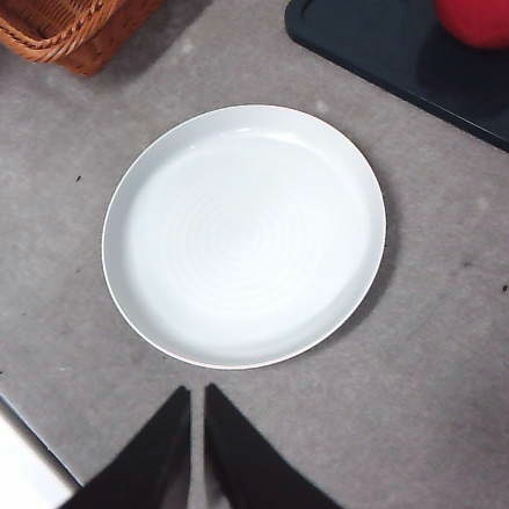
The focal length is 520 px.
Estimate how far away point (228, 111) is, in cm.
37.1
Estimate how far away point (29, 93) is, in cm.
45.0
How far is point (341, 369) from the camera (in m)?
0.313
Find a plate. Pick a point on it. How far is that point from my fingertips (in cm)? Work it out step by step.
Where the fingertips would meet: pixel (198, 402), depth ≈ 12.3 cm
Plate: pixel (244, 232), depth ≈ 35.4 cm
Forward = object depth − fingertip depth = 35.4 − 12.3 = 23.1 cm
Right of the fingertips ≈ 3.2 cm
Down from the fingertips ≈ -6.0 cm
Distance = √(forward² + right² + down²) = √(23.1² + 3.2² + (-6.0)²) = 24.1 cm
